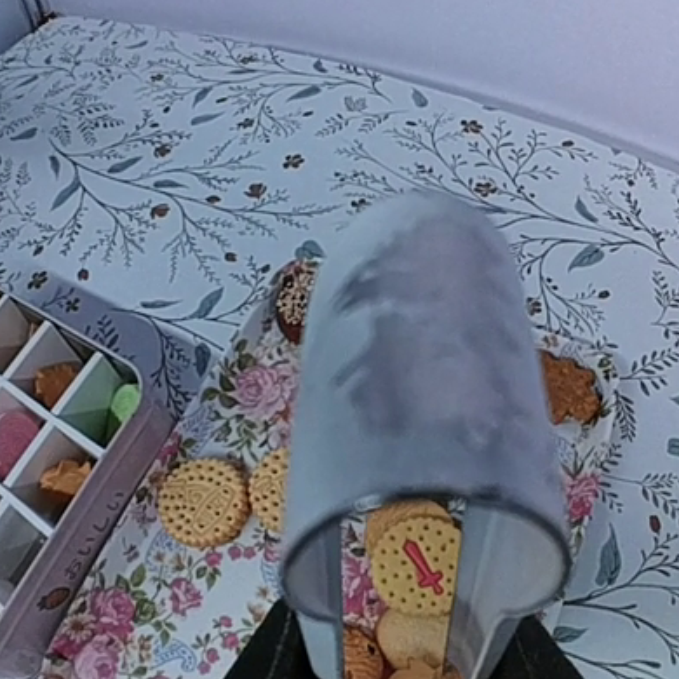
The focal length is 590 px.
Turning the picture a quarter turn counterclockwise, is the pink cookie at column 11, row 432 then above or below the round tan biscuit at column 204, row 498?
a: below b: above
a: below
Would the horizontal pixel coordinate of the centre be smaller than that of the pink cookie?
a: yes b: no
b: no
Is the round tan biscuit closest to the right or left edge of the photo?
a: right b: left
b: left
